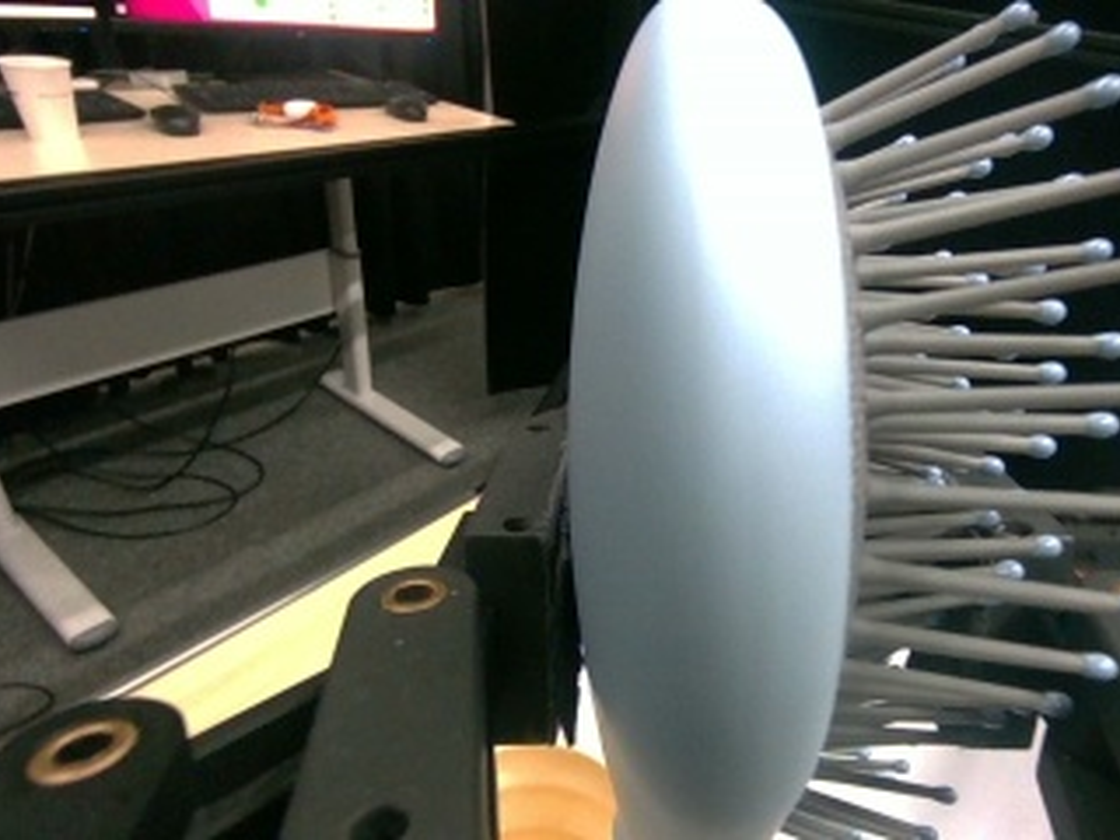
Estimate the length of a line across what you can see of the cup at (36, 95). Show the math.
Physical size ≈ 9.5 cm
Endpoints: (36, 57), (36, 138)
Size in the image = 138 - 57 = 81 px
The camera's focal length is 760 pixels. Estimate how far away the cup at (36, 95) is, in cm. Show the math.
Distance from the camera = focal length · physical size / size in the image = 760 · 9.5 / 81 = 89.1 cm
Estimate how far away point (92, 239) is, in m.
1.399
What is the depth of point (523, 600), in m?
0.077
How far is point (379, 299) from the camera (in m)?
2.196
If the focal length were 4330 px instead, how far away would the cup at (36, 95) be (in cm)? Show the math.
Distance from the camera = focal length · physical size / size in the image = 4330 · 9.5 / 81 = 507.8 cm
